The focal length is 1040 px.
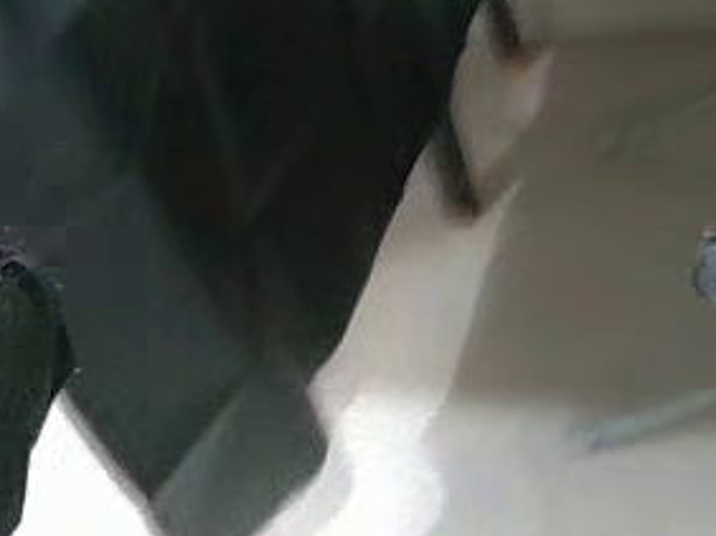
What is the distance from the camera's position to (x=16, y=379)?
90 millimetres

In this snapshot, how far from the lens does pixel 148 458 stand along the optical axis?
0.569 metres

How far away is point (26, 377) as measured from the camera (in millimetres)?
93

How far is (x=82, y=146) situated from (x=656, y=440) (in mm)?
610

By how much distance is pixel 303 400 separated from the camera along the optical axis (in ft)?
2.327

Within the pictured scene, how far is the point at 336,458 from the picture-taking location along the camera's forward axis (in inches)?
37.56

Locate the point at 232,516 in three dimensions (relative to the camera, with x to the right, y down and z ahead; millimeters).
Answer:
(-80, 157, 669)

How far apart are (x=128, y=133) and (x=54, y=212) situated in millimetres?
50

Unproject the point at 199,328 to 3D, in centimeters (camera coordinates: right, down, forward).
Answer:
(-8.6, 3.3, 56.6)

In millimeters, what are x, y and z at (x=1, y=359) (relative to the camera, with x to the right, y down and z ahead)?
(-29, 8, 85)

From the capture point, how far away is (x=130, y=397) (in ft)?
1.776

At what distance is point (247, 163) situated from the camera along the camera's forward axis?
62.2 cm

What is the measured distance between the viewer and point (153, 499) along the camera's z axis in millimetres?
586

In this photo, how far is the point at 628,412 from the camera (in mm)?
915
